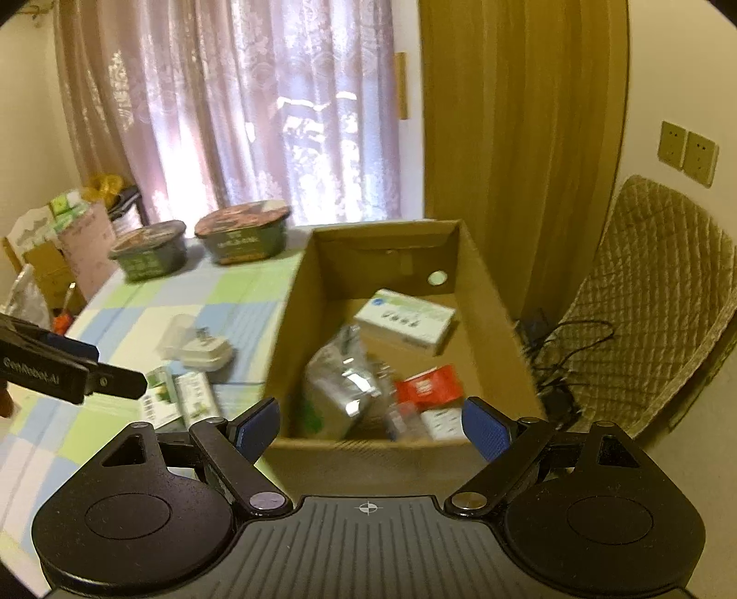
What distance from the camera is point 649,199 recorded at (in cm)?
49.0

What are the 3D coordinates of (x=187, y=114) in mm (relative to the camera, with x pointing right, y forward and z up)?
(-827, 1232, 942)

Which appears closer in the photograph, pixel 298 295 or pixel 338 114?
pixel 298 295

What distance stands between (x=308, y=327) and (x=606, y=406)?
67.3 centimetres

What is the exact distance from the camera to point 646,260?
517 millimetres

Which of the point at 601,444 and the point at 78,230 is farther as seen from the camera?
the point at 78,230

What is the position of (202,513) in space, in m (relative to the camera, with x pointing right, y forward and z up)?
(-0.029, 0.049, -0.035)

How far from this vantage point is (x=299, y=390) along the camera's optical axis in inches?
14.00

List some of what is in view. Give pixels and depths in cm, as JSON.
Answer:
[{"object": "cardboard box", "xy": [295, 294], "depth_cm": 37.5}, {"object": "chair cover", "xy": [645, 294], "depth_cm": 52.2}, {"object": "smooth printed white carton", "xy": [406, 320], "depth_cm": 46.6}, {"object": "shiny red packet", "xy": [430, 384], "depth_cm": 37.0}]

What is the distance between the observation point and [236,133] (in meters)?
1.35

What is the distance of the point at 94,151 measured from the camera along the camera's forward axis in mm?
1342

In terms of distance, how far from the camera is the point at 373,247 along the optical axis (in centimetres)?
48.5

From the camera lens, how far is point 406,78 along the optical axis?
2.675 ft

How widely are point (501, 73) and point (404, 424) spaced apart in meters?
0.68

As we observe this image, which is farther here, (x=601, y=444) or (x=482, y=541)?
(x=601, y=444)

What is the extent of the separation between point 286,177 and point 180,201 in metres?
0.58

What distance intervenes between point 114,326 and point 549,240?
3.341 feet

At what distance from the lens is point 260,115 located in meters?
1.32
